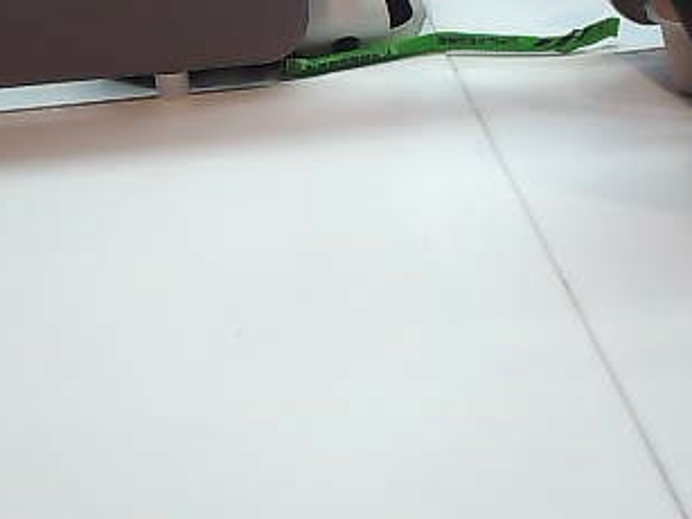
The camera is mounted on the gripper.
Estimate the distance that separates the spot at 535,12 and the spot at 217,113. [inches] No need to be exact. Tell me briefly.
The Euclidean distance from the spot at 535,12 to the spot at 217,113 measures 12 inches.

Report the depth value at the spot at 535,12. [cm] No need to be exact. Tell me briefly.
In this image, the depth of the spot at 535,12 is roughly 82 centimetres.

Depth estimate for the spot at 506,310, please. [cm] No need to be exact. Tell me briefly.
The spot at 506,310 has a depth from the camera of 45 centimetres.

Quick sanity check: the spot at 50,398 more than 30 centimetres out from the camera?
yes

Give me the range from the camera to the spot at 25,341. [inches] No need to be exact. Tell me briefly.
The spot at 25,341 has a depth from the camera of 18 inches.

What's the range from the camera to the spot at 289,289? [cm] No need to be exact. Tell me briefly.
Looking through the camera, the spot at 289,289 is about 47 centimetres away.

